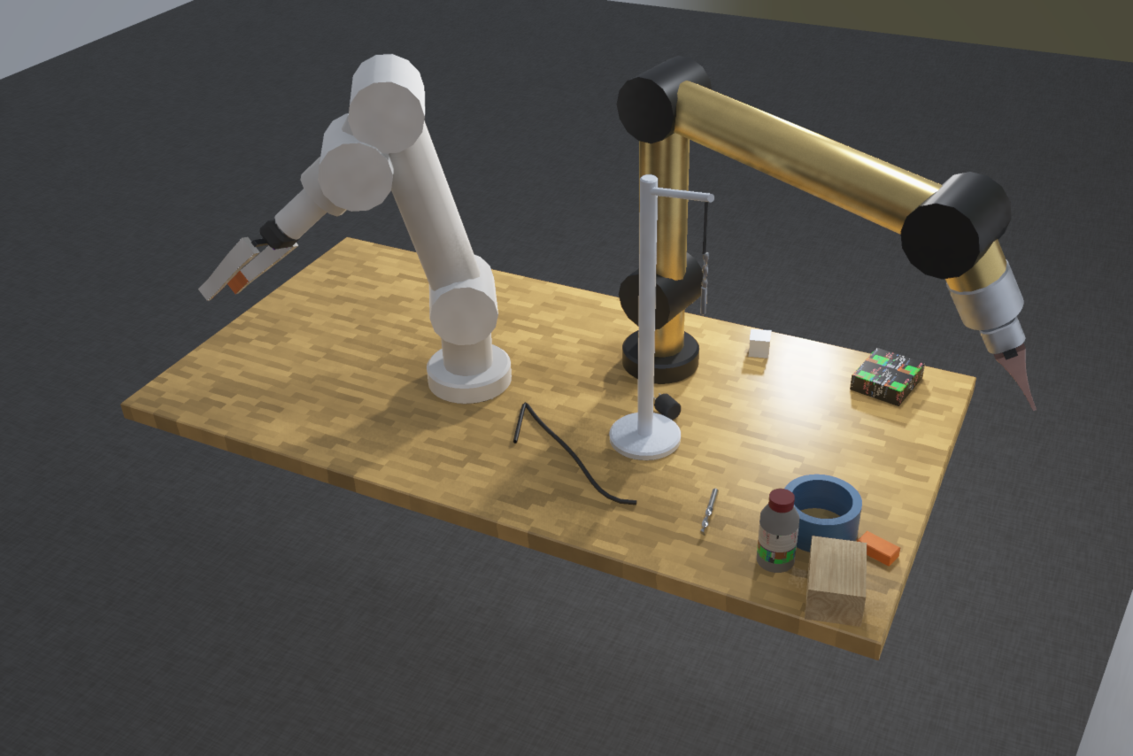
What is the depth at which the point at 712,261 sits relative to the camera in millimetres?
3884

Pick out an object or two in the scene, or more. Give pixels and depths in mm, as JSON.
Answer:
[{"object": "plug", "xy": [667, 405], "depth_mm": 1679}]

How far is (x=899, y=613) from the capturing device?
255.2 cm

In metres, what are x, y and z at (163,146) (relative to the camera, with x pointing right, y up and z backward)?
(-1.663, 0.954, -4.814)

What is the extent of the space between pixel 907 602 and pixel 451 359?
1358 millimetres

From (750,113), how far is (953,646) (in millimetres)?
1470

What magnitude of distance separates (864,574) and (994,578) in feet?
4.715

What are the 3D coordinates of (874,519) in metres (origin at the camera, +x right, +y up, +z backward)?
(0.398, -0.182, -1.505)

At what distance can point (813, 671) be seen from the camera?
2.422 m

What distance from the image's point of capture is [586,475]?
1586mm

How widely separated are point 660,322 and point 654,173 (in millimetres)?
225

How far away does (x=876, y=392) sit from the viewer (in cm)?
171.7

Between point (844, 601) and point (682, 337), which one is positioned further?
point (682, 337)

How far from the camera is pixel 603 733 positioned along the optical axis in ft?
7.566

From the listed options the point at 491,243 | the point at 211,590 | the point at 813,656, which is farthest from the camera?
the point at 491,243

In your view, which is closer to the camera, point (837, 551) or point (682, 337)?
point (837, 551)

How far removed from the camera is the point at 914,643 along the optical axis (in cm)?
247.9

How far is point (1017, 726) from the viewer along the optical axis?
229.4cm
